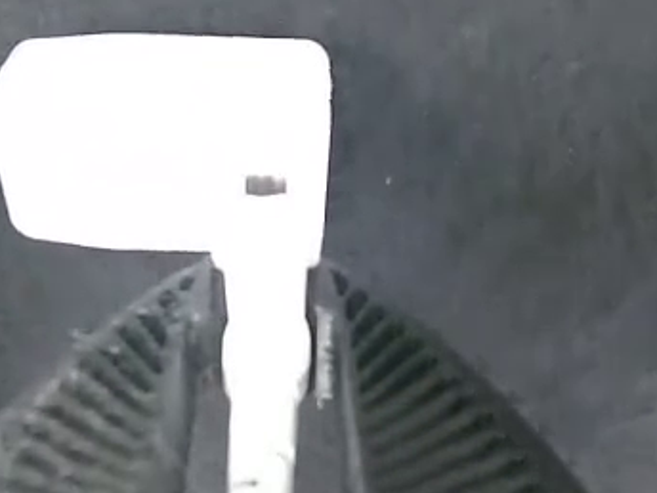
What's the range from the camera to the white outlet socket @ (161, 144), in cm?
12.0 cm
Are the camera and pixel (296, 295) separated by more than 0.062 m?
yes
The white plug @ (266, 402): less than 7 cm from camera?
no
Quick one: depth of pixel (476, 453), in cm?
9.5 cm
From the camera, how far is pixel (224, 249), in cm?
12.4 cm
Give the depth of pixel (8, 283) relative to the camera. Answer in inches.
6.2 in
